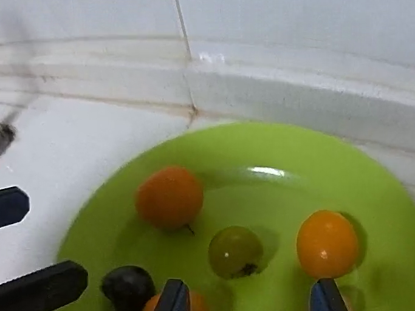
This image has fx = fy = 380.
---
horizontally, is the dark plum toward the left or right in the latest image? Left.
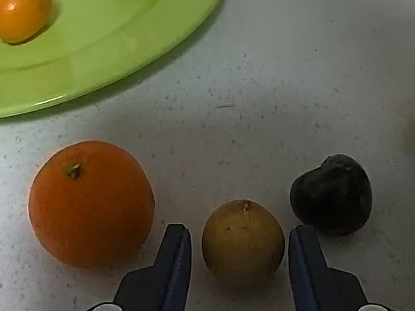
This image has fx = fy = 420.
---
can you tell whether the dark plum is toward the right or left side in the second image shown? Right.
